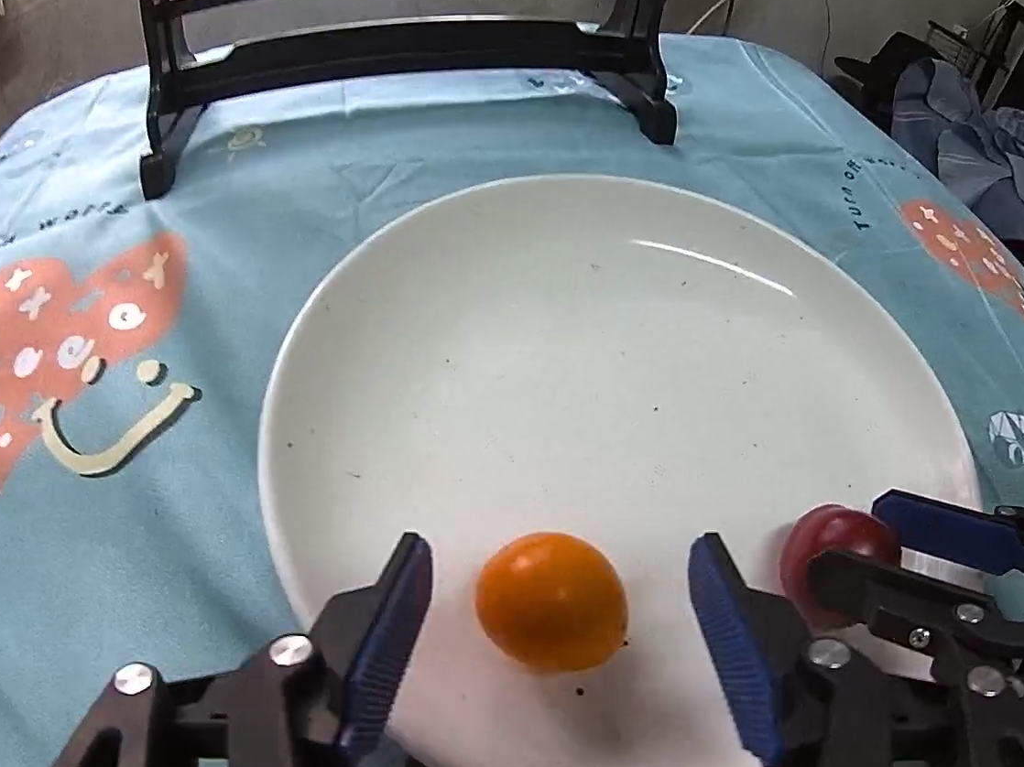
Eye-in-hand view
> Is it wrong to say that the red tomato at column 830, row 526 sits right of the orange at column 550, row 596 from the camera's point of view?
No.
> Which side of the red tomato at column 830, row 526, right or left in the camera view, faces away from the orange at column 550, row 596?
Right.
